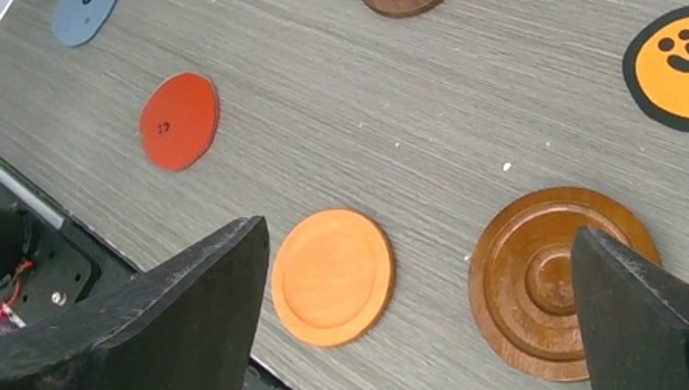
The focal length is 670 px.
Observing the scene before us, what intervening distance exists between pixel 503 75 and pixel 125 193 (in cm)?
32.5

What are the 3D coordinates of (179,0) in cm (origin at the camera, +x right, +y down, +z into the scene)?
(-14.5, -17.4, 61.2)

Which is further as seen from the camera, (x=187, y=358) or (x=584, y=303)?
(x=584, y=303)

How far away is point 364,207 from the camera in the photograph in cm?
45.7

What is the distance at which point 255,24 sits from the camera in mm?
556

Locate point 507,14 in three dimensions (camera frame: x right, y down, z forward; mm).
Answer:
(111, -123, 443)

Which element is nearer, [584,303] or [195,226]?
[584,303]

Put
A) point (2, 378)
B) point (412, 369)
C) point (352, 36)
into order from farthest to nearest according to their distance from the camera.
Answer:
point (352, 36) > point (412, 369) > point (2, 378)

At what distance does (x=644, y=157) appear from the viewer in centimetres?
37.2

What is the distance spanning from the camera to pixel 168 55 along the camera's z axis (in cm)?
59.7

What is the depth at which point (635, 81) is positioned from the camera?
1.265 ft

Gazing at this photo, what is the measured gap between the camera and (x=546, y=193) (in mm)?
387

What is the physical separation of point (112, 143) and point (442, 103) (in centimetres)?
30.3

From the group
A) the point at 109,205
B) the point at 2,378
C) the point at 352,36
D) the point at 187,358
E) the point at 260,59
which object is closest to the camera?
the point at 2,378

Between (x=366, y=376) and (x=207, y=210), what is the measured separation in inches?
7.28

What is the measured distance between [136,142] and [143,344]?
520 mm

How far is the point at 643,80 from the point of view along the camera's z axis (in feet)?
1.257

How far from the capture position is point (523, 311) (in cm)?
37.7

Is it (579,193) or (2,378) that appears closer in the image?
(2,378)

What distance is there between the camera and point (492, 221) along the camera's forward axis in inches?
15.72

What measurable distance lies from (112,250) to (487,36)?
13.51 inches

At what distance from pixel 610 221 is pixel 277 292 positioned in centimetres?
22.3

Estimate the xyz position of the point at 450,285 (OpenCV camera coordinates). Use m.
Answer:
(0.066, 0.055, 0.412)
